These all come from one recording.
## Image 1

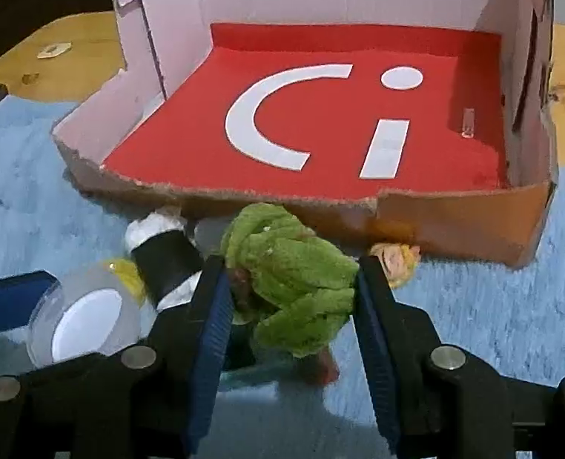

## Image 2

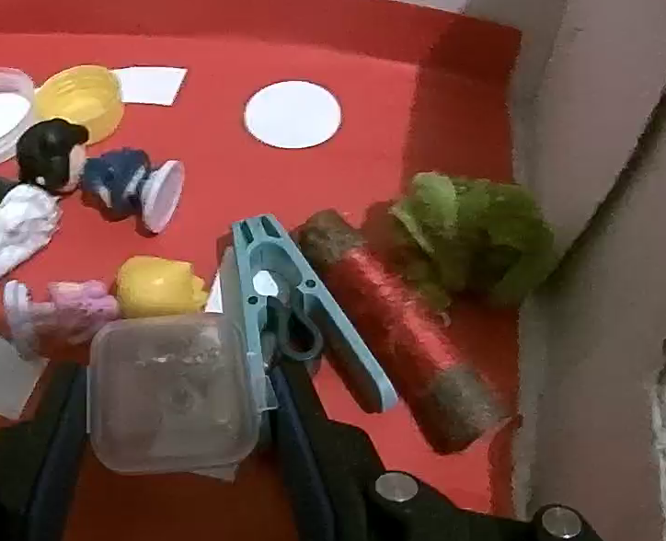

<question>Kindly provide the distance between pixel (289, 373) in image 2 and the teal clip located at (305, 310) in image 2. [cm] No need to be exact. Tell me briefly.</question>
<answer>They're about 3 cm apart.</answer>
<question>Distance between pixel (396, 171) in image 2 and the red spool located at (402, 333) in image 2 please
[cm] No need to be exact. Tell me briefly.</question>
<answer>Straight line: 6 cm.</answer>
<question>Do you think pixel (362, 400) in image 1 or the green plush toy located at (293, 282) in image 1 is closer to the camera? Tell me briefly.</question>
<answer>The green plush toy located at (293, 282) in image 1 is the nearer one.</answer>
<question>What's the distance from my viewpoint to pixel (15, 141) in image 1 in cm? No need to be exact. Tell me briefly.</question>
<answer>36 cm or so.</answer>
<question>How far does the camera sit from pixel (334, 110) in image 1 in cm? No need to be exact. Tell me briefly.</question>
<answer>About 31 cm.</answer>
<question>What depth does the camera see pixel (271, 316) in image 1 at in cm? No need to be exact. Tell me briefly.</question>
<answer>About 11 cm.</answer>
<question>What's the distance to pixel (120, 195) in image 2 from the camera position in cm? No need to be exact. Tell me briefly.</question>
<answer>About 15 cm from the camera.</answer>
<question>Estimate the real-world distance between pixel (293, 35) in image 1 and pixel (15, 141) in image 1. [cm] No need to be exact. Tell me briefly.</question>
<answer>It's about 27 cm.</answer>
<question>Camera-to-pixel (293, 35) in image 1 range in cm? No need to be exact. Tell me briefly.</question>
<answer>Around 37 cm.</answer>
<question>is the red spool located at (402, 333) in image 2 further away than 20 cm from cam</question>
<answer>no</answer>
